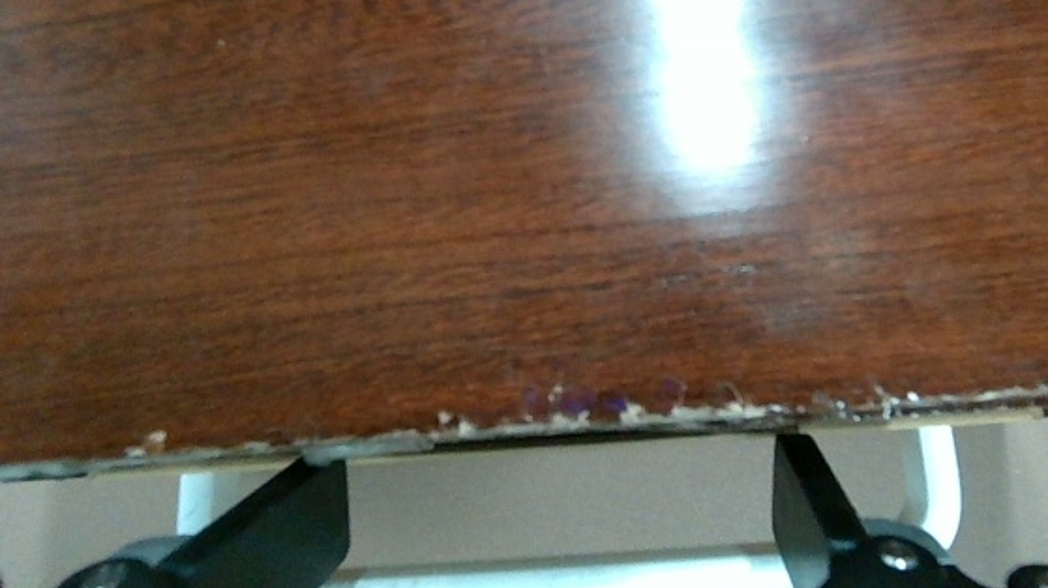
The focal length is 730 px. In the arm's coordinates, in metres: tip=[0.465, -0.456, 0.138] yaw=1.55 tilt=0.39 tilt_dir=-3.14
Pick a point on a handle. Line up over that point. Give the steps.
Handle: pixel (563, 583)
Going straight down, the gripper lands at: (587, 449)
Offset right in the picture: about 0.001 m
Offset up in the picture: about -0.022 m
Picture right, in the arm's axes = (cos(yaw), sin(yaw)) = (cos(1.55), sin(1.55)) = (0.021, 1.000)
Picture up, in the arm's axes = (-sin(yaw), cos(yaw)) = (-1.000, 0.021)
Move = offset right * picture right + offset up * picture up = 0.001 * (0.021, 1.000) + (-0.022) * (-1.000, 0.021) = (0.022, 0.001) m
New position = tip + move = (0.465, -0.456) + (0.022, 0.001) = (0.487, -0.455) m
Distance to move = sqrt(0.022^2 + 0.001^2) = 0.022 m
Lined up already (within 0.02 m)? 0.022 >= 0.02, so no
